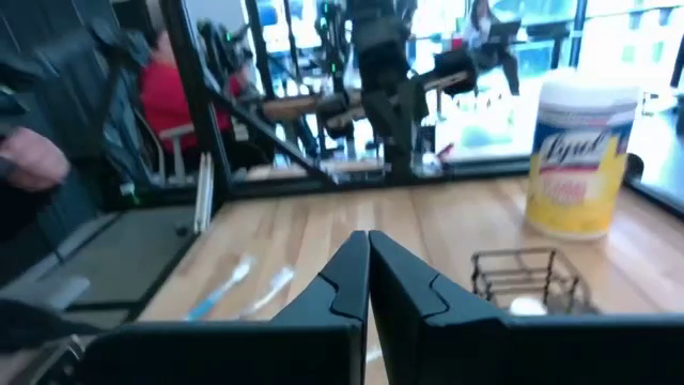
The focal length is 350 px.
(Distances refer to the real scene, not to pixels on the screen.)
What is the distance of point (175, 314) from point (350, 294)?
1.430 feet

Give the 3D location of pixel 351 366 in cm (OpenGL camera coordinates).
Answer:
(0.1, -1.8, -3.5)

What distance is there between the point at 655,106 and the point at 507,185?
3.443 meters

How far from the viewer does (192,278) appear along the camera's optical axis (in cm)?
49.3

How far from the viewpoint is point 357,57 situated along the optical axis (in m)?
0.386

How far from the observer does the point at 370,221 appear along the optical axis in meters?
0.580

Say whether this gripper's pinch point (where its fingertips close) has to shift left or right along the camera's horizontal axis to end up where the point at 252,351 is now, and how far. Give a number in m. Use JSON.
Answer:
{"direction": "left", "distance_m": 0.019}

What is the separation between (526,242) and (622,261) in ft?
0.349

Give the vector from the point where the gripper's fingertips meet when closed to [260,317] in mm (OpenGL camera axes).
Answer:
(-104, -133, -298)

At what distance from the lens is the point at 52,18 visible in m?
2.528

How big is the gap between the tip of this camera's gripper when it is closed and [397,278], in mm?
34

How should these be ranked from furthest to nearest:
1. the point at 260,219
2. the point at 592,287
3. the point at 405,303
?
1. the point at 260,219
2. the point at 592,287
3. the point at 405,303

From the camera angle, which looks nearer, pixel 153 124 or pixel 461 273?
pixel 461 273

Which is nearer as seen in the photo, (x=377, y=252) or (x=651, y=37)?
(x=377, y=252)

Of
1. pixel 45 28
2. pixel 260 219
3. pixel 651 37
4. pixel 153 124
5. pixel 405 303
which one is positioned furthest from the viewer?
pixel 651 37

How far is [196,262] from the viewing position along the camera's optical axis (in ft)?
1.739

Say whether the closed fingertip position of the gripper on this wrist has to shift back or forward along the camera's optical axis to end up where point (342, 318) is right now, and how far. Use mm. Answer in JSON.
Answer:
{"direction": "back", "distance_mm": 51}

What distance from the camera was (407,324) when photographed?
0.070m

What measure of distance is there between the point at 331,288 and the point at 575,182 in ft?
1.531

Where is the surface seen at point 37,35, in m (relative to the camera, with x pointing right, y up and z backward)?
(-2.120, 1.069, -2.410)

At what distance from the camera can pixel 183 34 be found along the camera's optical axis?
58.7cm

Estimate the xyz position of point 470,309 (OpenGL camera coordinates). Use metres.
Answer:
(0.023, -0.021, -0.061)

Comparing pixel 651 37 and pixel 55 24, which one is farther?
pixel 651 37

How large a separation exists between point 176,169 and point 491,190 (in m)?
1.951

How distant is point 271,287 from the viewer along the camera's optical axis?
0.455 meters

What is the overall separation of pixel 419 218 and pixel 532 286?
0.670 feet

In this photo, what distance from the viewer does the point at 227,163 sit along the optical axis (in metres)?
0.703
